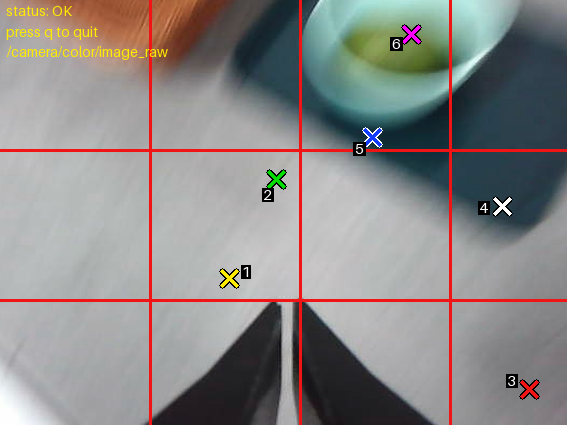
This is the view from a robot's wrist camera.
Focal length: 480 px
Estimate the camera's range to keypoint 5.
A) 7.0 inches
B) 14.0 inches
B

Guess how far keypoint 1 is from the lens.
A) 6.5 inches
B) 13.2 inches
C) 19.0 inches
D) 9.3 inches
B

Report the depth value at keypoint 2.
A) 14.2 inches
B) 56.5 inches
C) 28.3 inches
A

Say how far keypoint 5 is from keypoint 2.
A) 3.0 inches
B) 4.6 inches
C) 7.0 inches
A

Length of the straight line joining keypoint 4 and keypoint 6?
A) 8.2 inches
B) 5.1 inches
B

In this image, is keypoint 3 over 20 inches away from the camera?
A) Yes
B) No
B

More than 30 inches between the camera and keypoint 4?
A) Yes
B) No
B

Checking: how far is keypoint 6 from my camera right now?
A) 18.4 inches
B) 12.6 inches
B

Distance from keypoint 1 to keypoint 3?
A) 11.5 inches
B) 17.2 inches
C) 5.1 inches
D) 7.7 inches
D

